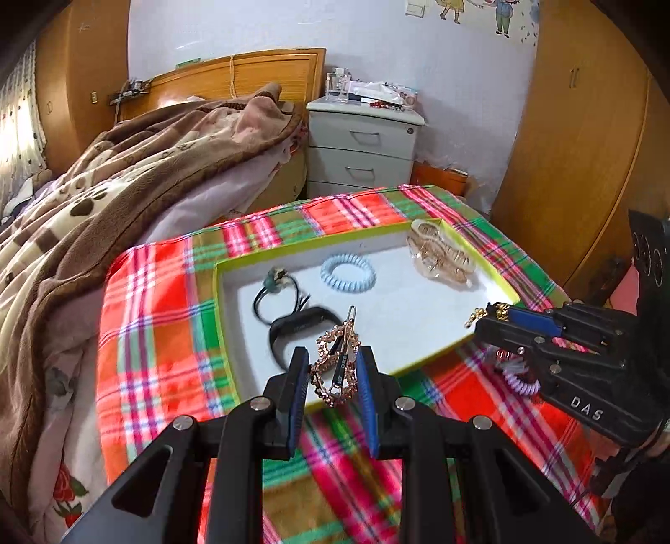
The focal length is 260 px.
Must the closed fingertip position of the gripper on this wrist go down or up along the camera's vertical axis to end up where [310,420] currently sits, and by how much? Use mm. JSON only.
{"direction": "down", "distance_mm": 62}

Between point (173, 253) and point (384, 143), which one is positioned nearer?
point (173, 253)

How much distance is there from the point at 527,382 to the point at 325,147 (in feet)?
2.937

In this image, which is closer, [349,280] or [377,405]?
[377,405]

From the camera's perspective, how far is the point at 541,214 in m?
0.774

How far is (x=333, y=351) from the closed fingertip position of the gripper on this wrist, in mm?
2

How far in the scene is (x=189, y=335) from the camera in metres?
0.205

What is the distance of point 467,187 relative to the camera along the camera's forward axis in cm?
106.8

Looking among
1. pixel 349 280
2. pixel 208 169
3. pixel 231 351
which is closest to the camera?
pixel 231 351

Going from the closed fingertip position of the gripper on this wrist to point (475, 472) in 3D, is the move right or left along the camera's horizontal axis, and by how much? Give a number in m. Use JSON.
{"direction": "right", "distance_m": 0.040}

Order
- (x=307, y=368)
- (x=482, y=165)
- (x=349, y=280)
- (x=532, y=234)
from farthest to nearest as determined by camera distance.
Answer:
1. (x=482, y=165)
2. (x=532, y=234)
3. (x=349, y=280)
4. (x=307, y=368)

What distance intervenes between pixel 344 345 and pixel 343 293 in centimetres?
12.2

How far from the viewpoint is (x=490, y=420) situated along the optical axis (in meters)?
0.064

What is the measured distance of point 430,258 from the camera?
26.4 centimetres

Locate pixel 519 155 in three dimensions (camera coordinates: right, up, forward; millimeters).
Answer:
(957, 672, 921)

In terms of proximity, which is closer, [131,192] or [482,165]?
[131,192]

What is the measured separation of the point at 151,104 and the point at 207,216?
1.447 metres

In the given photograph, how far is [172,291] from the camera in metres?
0.230

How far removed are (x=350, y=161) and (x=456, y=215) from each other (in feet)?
1.956

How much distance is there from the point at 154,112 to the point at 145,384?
1.320 m

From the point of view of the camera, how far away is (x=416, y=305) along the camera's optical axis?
247mm

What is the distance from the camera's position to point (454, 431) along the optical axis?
0.068 m

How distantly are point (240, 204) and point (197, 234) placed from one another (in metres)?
0.307

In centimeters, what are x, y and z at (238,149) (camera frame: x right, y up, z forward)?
(-22.7, 33.6, 53.3)

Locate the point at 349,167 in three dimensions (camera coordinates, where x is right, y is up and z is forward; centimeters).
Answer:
(6.4, 43.8, 86.2)

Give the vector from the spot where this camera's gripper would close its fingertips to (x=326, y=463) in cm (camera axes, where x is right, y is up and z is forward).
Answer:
(-0.3, -8.6, 1.7)

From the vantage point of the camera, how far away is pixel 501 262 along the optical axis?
30.6 centimetres
